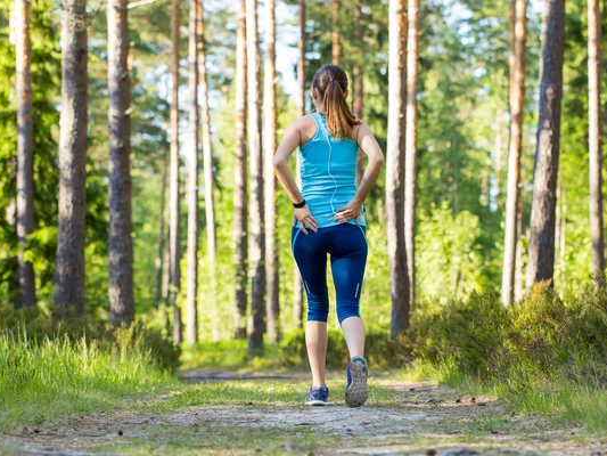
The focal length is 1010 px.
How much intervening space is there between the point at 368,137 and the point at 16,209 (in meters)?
16.1

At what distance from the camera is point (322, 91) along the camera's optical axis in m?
7.90

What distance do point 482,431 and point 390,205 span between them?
12281mm

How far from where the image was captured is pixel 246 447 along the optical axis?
5387 mm

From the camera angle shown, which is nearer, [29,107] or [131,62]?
[29,107]

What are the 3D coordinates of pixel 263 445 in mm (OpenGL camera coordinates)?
(-215, -1172, -5470)

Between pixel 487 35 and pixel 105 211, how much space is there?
933 inches

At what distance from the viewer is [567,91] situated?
36584 mm

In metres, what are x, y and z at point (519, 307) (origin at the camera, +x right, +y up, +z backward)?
(2.13, -0.78, -10.01)

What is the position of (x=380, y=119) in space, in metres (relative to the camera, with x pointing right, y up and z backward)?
(2.54, 3.57, -33.31)

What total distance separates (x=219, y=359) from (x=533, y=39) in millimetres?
16981

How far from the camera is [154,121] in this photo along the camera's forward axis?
4627 cm

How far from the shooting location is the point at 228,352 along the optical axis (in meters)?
27.4

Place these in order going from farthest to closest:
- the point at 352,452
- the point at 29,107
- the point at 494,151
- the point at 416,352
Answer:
the point at 494,151 > the point at 29,107 > the point at 416,352 > the point at 352,452

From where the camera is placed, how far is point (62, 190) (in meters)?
16.0

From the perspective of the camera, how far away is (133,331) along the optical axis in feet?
47.0

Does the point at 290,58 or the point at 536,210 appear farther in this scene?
the point at 290,58

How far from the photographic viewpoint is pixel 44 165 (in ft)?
73.0

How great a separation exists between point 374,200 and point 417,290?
369 cm

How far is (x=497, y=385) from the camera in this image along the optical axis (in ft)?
27.9

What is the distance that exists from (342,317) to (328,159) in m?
1.22

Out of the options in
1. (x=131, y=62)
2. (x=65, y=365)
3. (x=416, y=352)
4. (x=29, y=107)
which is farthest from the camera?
(x=131, y=62)

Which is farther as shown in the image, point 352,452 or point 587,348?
point 587,348
